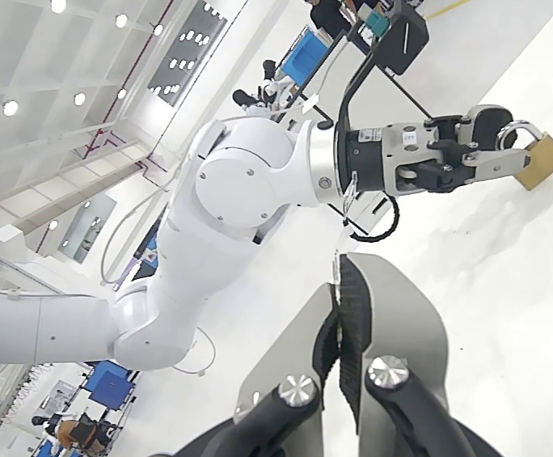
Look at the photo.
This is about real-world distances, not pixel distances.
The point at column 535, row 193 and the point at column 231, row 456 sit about 0.369 metres from each other.
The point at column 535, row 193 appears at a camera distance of 0.334 metres.
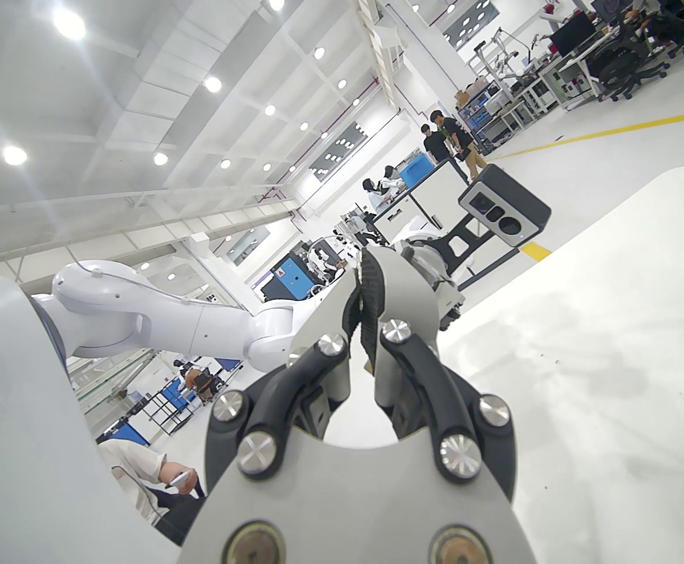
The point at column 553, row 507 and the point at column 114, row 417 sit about 6.092 metres from each other.
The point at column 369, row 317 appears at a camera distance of 0.110 metres.
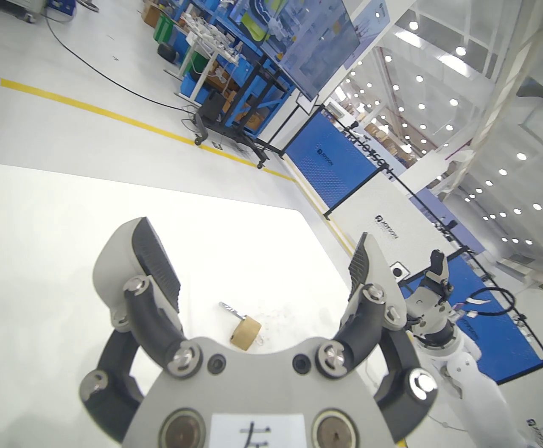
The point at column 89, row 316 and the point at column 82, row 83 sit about 2.078 metres from each other.
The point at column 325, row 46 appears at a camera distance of 1.935 metres.
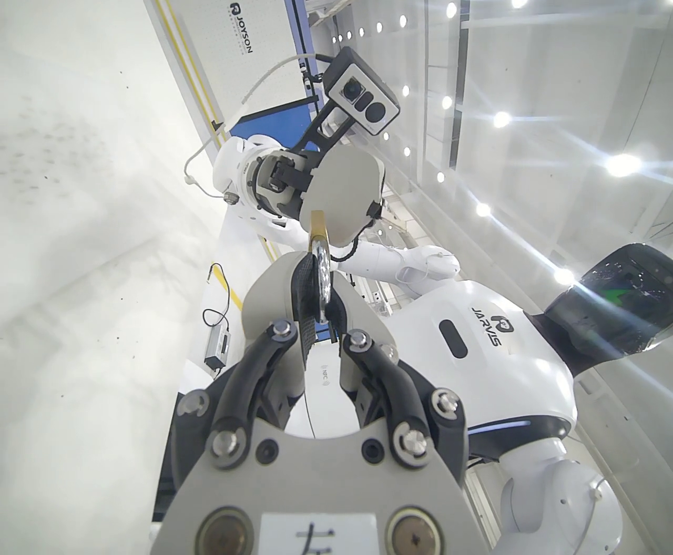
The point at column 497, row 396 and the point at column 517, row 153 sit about 5.232 metres from each other.
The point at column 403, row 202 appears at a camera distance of 7.172 metres.
